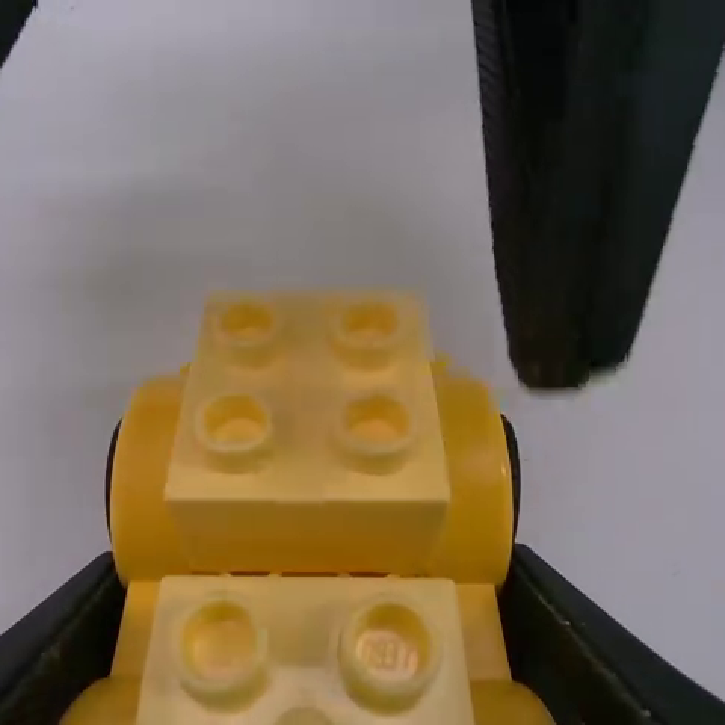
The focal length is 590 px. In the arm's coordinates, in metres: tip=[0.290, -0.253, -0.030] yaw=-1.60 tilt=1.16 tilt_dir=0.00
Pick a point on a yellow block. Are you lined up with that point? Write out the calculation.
Yellow block: at (286, 650)
Where the gripper would land if it went straight down: (316, 582)
Gap right in the image: about -0.001 m
Gap up in the image: about -0.018 m
Image right, in the arm's axes = (cos(yaw), sin(yaw)) = (cos(-1.60), sin(-1.60)) = (-0.029, -1.000)
Image up, in the arm's axes = (-sin(yaw), cos(yaw)) = (1.000, -0.029)
Move = gap right * image right + gap up * image up = -0.001 * (-0.029, -1.000) + (-0.018) * (1.000, -0.029) = (-0.018, 0.002) m
Target = tip + move = (0.290, -0.253) + (-0.018, 0.002) = (0.272, -0.251) m
Length of the move = sqrt((-0.018)^2 + 0.002^2) = 0.018 m
Lined up (within 0.02 m)? 0.018 < 0.02, so yes
